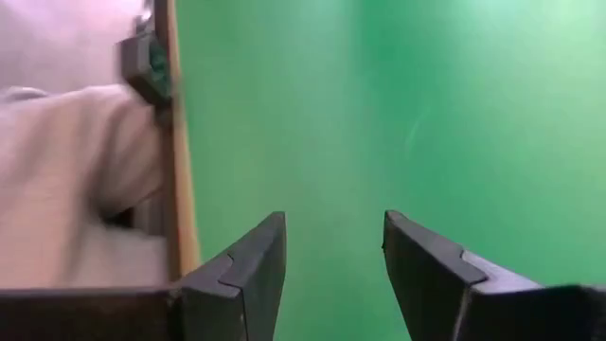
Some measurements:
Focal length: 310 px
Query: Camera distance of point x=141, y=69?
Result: roughly 25.5cm
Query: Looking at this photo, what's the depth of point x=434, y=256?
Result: roughly 7.0cm
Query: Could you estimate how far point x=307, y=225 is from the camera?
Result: roughly 24.3cm
